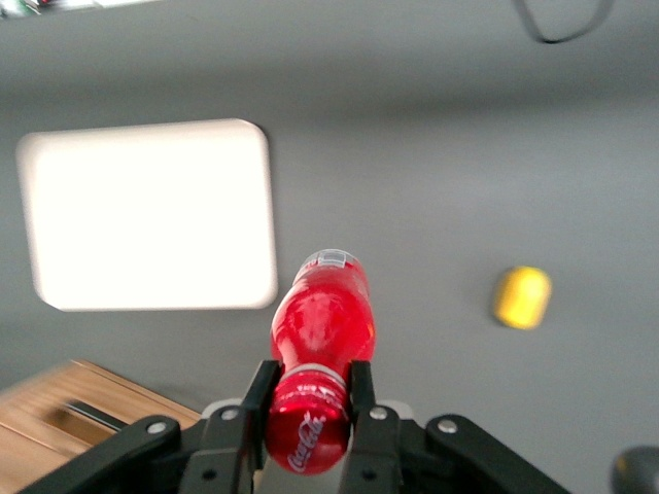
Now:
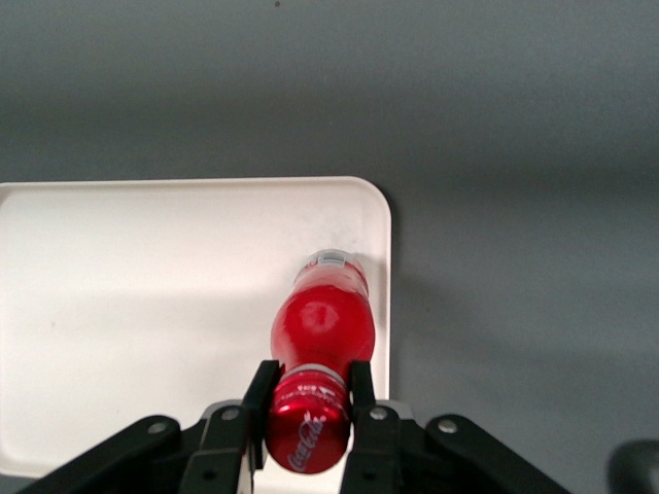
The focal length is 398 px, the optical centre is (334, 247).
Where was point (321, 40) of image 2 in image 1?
[222, 46]
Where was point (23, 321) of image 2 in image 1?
[66, 223]
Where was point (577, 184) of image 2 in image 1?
[367, 121]
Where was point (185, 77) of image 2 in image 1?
[147, 72]
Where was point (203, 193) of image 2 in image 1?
[163, 140]
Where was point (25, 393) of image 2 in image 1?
[72, 265]
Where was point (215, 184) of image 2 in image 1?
[170, 134]
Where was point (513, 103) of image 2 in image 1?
[330, 77]
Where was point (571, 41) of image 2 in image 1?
[358, 40]
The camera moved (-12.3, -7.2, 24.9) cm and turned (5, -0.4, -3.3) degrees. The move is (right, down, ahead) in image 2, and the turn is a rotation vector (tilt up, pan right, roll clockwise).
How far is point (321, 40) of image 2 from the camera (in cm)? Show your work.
Same point in image 1: (222, 46)
Lens distortion: small
Without the rotation = (222, 46) rotated by (-5, 0.4, 3.3) degrees = (240, 82)
Shift in x = 240 - 321 = -81 px
Pixels from centre = 240 - 334 = -94 px
Depth = (focal length * move right - pixels from centre * move ahead) / shift = (398 * (-12.3) - (-94) * 24.9) / (-81) = (-4895.4 - (-2340.6)) / (-81) = -2554.8 / (-81) = 31.5 cm
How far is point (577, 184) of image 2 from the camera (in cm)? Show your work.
Same point in image 1: (367, 121)
Lens distortion: small
Without the rotation = (367, 121) rotated by (-5, 0.4, 3.3) degrees = (375, 160)
Shift in x = 375 - 577 = -202 px
Pixels from centre = 375 - 334 = 41 px
Depth = (focal length * move right - pixels from centre * move ahead) / shift = (398 * (-12.3) - 41 * 24.9) / (-202) = (-4895.4 - 1020.9) / (-202) = -5916.3 / (-202) = 29.3 cm
